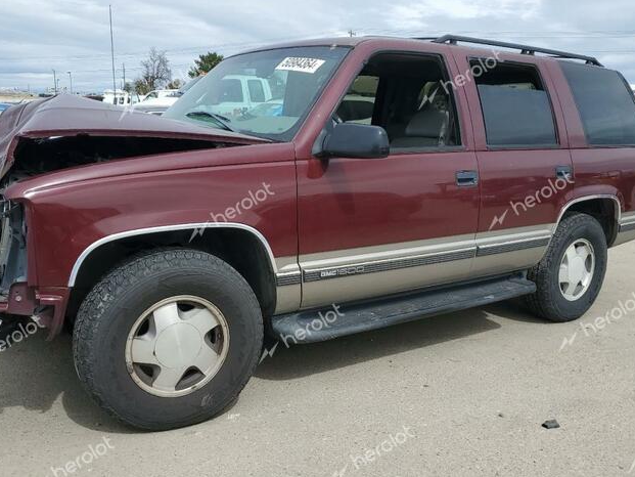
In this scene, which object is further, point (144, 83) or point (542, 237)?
point (144, 83)

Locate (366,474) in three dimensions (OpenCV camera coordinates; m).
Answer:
(0.22, 1.06, 2.78)

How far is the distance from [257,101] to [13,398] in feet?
7.08

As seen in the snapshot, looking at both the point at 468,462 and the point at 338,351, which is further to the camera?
the point at 338,351

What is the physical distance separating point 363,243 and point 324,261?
27cm

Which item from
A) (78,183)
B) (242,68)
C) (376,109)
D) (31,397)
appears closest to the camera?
(78,183)

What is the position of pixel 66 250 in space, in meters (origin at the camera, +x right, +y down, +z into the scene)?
(-1.09, 0.05, 2.69)

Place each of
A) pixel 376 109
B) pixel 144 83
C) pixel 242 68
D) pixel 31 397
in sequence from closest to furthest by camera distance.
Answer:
pixel 31 397 < pixel 242 68 < pixel 376 109 < pixel 144 83

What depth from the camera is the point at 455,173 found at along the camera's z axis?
3.87 meters

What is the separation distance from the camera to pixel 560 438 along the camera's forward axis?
314 centimetres

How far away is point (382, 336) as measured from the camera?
4.51 metres

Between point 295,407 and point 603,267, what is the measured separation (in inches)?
119

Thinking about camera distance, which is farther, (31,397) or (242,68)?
(242,68)

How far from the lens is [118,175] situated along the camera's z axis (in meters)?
2.78

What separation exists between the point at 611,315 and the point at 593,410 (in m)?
1.98

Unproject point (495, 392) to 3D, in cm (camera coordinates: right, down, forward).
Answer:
(104, 90, 365)

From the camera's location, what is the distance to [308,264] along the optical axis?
3.36 meters

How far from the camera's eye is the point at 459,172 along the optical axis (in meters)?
3.89

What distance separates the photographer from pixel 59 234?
2.67 m

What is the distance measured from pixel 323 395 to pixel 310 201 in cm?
112

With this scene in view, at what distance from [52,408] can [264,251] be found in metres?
1.41

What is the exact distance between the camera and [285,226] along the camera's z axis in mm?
3227

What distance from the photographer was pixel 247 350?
318 centimetres
